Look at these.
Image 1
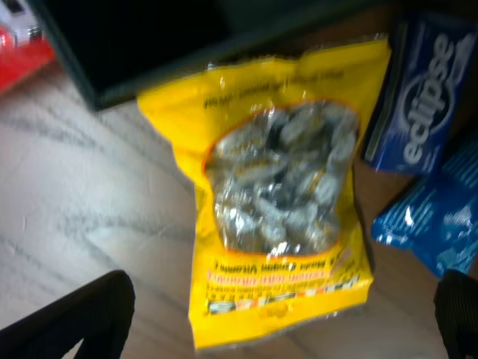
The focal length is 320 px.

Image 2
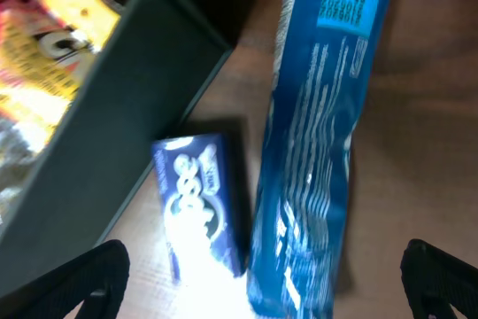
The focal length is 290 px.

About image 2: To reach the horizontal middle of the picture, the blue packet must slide left.
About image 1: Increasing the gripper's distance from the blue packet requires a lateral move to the left.
